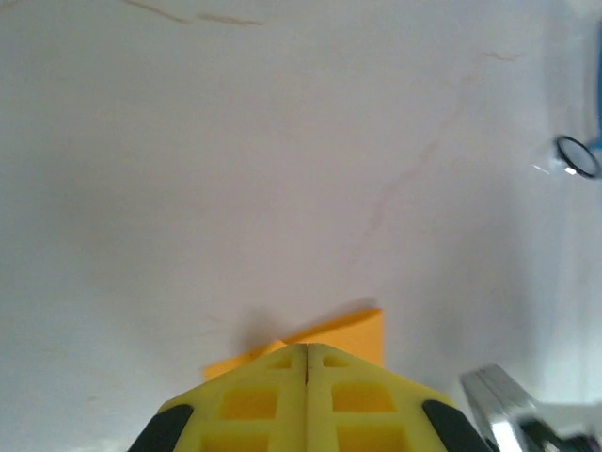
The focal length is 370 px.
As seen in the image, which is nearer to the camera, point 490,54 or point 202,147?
point 202,147

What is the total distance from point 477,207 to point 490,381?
0.373 ft

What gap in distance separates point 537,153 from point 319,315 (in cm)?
24.8

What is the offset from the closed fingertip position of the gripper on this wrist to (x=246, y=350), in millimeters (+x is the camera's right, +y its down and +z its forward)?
(-24, 17, 61)

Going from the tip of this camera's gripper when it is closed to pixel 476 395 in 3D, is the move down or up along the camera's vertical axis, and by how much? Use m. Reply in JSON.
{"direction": "down", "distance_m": 0.053}

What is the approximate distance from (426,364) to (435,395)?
18.3 centimetres

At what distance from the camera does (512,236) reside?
11.31 inches

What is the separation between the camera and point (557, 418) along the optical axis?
0.539 ft

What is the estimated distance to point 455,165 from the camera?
0.23 meters

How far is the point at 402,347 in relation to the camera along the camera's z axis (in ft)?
0.71

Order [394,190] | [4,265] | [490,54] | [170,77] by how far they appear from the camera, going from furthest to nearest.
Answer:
[490,54]
[394,190]
[170,77]
[4,265]

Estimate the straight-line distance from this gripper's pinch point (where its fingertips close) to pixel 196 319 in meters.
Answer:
0.06

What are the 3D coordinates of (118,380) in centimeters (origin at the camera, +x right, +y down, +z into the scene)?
(-6.3, 5.3, 12.5)

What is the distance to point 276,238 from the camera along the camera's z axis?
0.520 feet

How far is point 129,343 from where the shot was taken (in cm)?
12.7

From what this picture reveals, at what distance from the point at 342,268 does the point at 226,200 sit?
2.77 inches

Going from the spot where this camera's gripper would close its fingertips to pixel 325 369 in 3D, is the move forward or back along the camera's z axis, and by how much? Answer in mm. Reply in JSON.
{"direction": "back", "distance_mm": 17}

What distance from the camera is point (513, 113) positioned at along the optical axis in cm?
27.3

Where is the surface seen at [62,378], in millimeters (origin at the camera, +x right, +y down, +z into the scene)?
(-75, 48, 115)

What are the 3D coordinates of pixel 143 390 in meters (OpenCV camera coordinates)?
(-0.056, 0.059, 0.131)

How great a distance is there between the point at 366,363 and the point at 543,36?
0.33 m

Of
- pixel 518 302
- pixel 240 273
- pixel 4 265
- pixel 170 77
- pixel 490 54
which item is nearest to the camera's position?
pixel 4 265

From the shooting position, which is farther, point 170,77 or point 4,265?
point 170,77

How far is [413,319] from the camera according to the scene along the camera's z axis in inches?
8.66

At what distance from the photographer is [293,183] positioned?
16.2 centimetres

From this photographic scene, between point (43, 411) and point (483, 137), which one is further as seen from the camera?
point (483, 137)

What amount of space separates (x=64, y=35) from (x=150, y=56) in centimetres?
2.4
